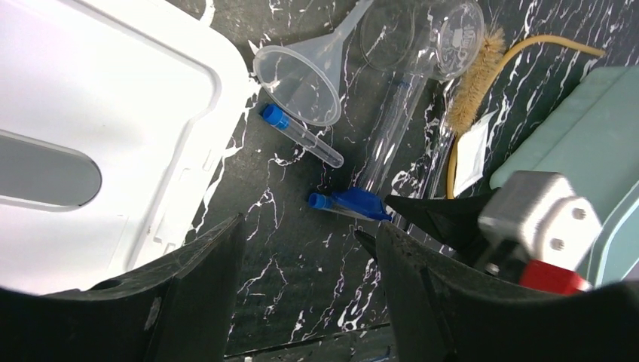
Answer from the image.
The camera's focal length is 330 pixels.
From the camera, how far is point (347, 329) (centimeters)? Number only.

40.7

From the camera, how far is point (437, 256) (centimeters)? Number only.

9.9

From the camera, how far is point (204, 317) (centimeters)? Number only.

9.6

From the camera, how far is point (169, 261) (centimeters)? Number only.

9.4

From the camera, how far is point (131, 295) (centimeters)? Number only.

6.4

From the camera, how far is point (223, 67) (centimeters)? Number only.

19.7

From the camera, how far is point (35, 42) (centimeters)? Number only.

14.8

